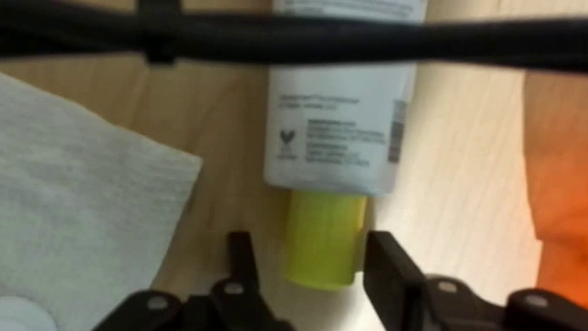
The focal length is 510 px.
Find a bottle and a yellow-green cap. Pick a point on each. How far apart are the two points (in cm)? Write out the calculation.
Bottle: at (336, 112), depth ≈ 14.2 cm
Yellow-green cap: at (326, 215), depth ≈ 15.0 cm
Gap across the image ≈ 2.9 cm
Depth gap = 15.0 − 14.2 = 0.8 cm
Distance = √(gap across the image² + depth gap²) = √(2.9² + 0.8²) = 3.0 cm
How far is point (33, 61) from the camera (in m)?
0.15
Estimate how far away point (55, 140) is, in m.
0.15
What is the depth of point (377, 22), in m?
0.12
